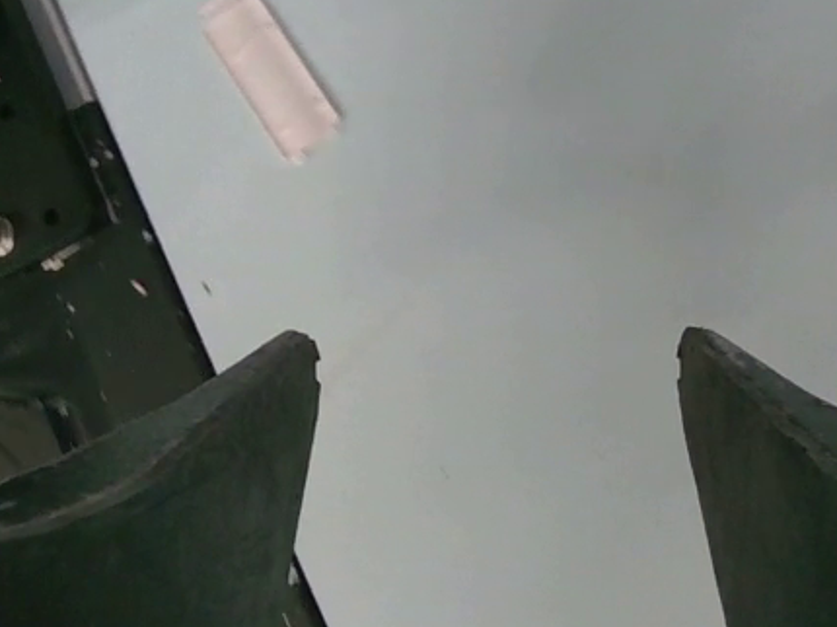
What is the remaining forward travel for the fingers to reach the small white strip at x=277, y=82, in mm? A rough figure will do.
137 millimetres
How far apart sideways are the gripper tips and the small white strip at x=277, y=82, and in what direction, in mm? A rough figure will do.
73 millimetres left
